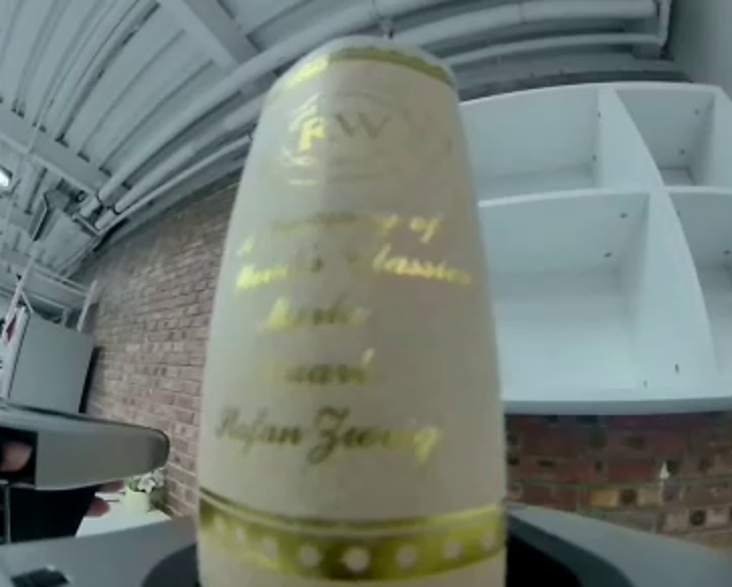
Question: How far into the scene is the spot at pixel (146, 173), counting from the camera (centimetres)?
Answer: 193.4 centimetres

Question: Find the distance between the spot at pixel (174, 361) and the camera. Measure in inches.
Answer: 50.6 inches

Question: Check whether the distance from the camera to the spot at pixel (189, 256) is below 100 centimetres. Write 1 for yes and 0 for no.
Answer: 0

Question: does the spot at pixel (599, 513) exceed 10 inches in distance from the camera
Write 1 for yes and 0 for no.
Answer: 1

